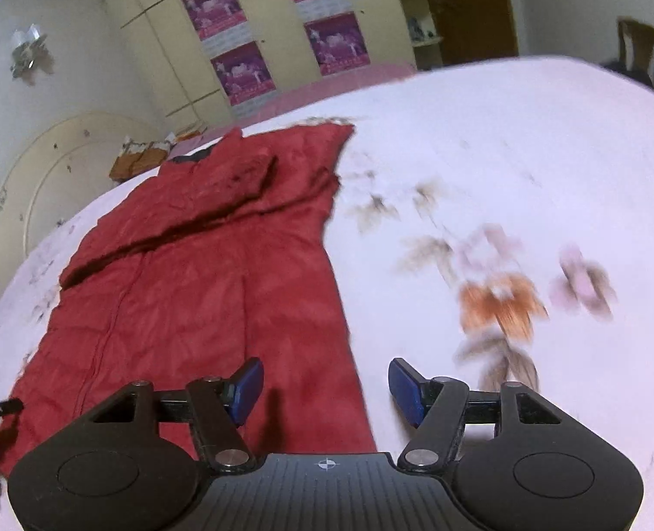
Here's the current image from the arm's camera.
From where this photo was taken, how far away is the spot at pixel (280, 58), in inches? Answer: roughly 81.7 in
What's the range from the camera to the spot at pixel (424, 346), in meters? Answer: roughly 0.193 m
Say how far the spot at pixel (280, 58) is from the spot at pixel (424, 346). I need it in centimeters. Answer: roughly 252.1 cm
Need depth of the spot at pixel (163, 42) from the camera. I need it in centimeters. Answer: roughly 184.8 cm
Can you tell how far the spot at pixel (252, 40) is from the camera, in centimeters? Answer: roughly 195.1 cm
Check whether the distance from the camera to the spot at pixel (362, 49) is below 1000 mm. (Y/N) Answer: N
